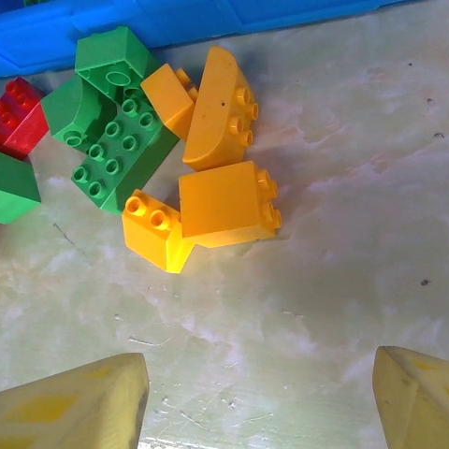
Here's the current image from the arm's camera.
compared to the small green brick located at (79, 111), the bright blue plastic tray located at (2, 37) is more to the left in this shot.
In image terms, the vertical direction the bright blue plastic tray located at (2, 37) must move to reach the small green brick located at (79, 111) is down.
